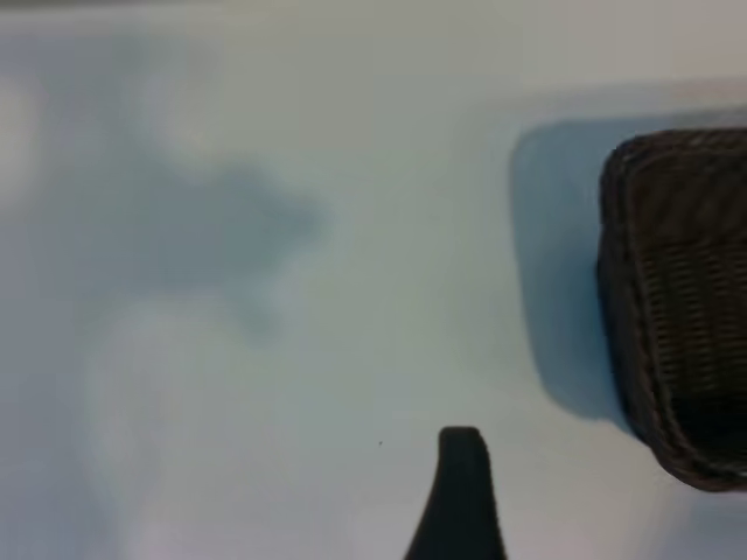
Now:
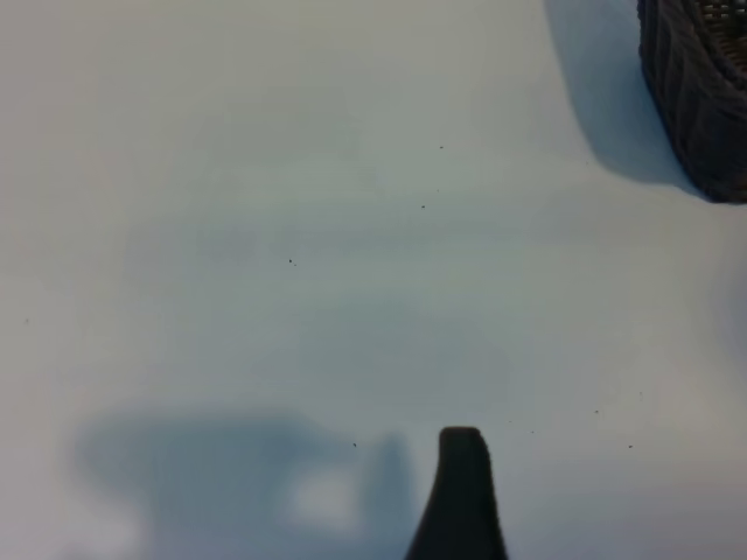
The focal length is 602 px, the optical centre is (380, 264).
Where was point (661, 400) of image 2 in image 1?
out of view
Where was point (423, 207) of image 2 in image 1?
[380, 442]
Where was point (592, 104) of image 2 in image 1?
[544, 317]
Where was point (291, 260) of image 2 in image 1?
[259, 505]
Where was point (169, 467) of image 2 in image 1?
out of view
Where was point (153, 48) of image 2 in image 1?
[98, 232]
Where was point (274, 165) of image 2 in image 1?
[239, 393]
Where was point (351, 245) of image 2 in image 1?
[314, 487]
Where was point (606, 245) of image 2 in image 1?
[537, 483]
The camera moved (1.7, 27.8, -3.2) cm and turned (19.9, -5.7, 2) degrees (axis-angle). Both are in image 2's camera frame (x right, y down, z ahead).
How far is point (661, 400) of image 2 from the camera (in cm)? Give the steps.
In image 1: out of view, so can't triangulate
Depth ≈ 30.5 cm
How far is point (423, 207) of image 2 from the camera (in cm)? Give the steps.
In image 1: (380, 442)
Lens distortion: small
Without the rotation = (380, 442) rotated by (-19.9, 5.7, -2) degrees = (458, 708)
Parallax in y = 708 - 207 = 501 px
Pixels from centre = 708 - 264 = 444 px
Depth = (focal length * move down - pixels from centre * move ahead) / parallax = (602 * 27.8 - 444 * (-3.2)) / 501 = (16735.6 - (-1420.8)) / 501 = 18156.4 / 501 = 36.2 cm
